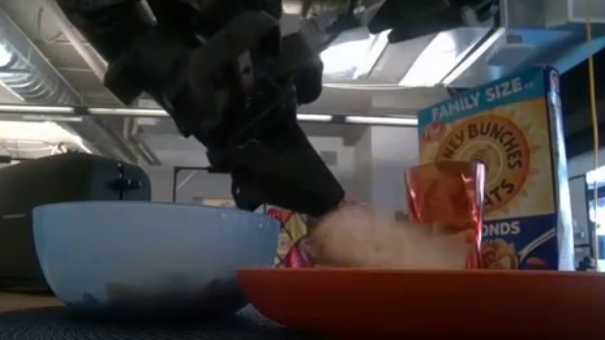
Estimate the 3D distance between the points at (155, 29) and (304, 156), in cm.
16.2
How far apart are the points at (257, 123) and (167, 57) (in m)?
0.102
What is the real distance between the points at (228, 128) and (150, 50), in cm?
9.8
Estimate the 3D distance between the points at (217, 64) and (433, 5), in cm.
23.9
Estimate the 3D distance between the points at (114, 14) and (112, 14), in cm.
0.1
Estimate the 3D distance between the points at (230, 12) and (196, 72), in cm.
13.1
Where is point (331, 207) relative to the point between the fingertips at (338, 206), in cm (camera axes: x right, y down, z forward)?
-0.2, 0.0, 1.1
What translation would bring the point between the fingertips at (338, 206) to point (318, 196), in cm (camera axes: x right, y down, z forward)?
-1.5, -0.6, -1.2
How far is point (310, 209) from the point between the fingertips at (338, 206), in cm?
2.1
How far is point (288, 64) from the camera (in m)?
0.306
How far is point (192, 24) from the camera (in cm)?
33.2
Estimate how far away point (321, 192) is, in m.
0.272
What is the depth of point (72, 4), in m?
0.330
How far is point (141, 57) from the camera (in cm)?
32.5
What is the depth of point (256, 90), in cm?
27.0
